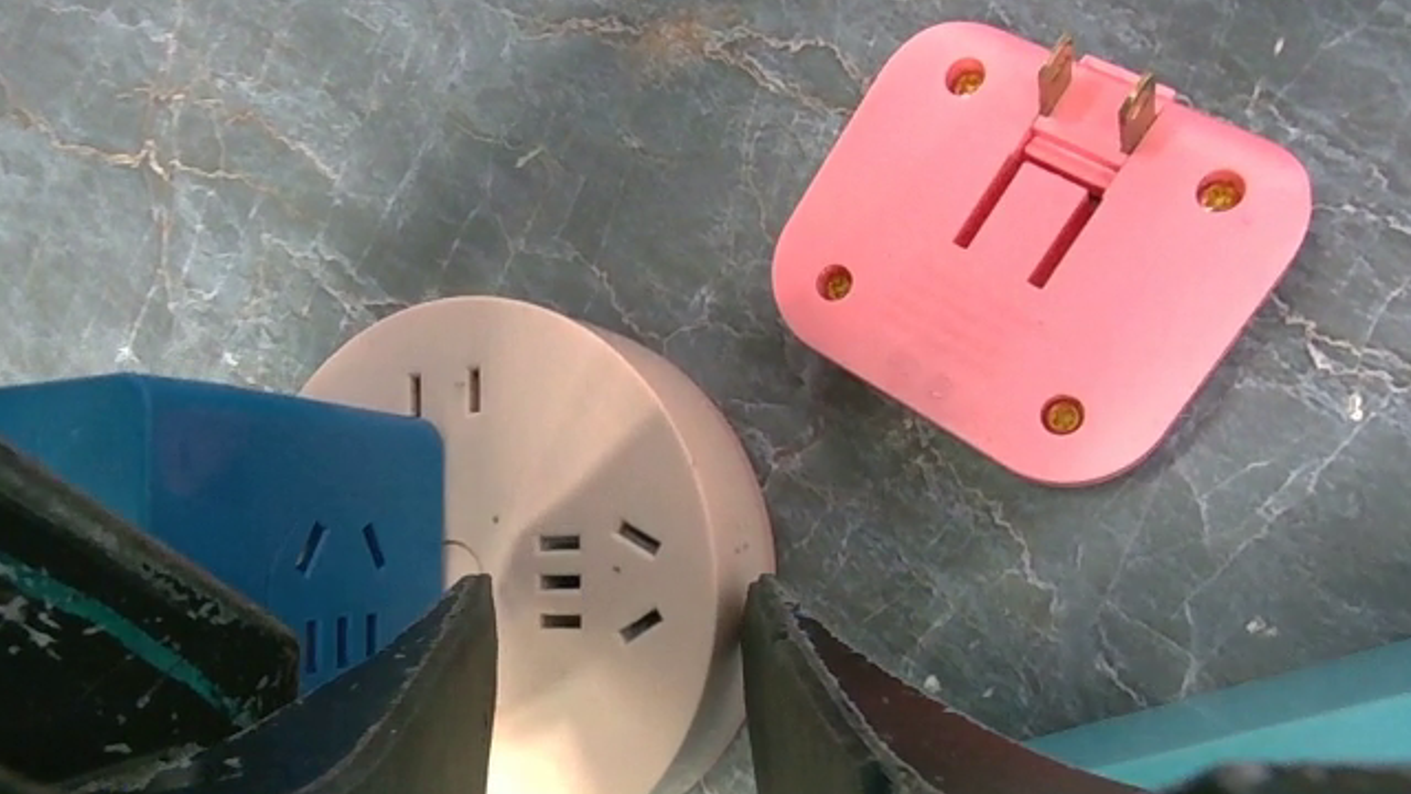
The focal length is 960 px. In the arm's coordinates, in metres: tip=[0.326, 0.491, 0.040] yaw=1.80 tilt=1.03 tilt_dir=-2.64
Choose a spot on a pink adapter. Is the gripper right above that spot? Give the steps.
Pink adapter: pixel (1041, 241)
Going straight down, the gripper lands at: (620, 593)
Gap right in the image ≈ 0.062 m
Gap up in the image ≈ 0.051 m
Image right, in the arm's axes = (cos(yaw), sin(yaw)) = (cos(1.80), sin(1.80)) = (-0.227, 0.974)
Image up, in the arm's axes = (-sin(yaw), cos(yaw)) = (-0.974, -0.227)
Move = gap right × image right + gap up × image up = 0.062 × (-0.227, 0.974) + 0.051 × (-0.974, -0.227) = (-0.064, 0.049) m
Target = tip + move = (0.326, 0.491) + (-0.064, 0.049) = (0.262, 0.540) m
Distance to move = √((-0.064)² + 0.049²) = 0.081 m
Lined up (within 0.02 m)? 0.081 ≥ 0.02, so no
